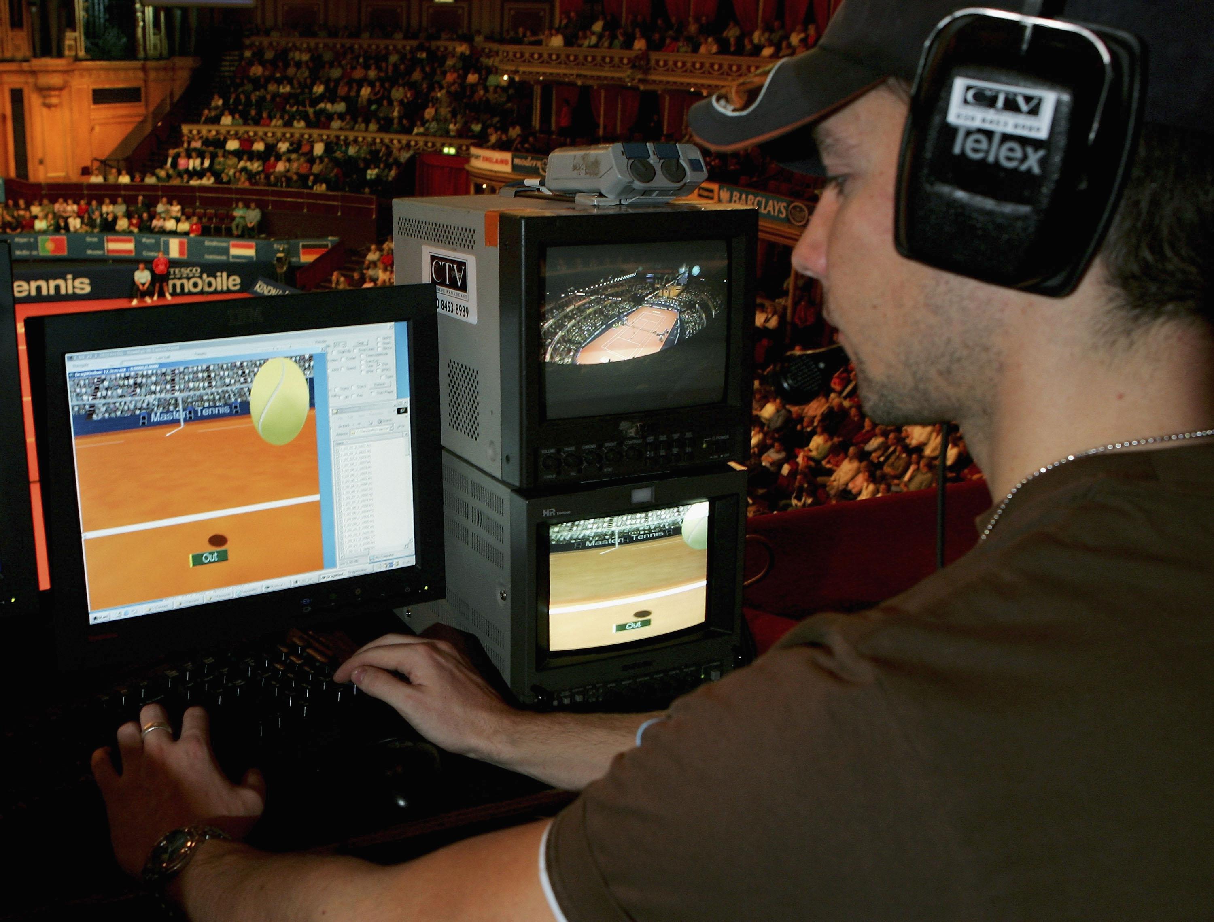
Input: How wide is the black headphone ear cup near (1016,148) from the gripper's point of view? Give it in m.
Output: Looks like 0.097 metres.
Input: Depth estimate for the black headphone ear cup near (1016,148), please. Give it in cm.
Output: It's about 72.7 centimetres away.
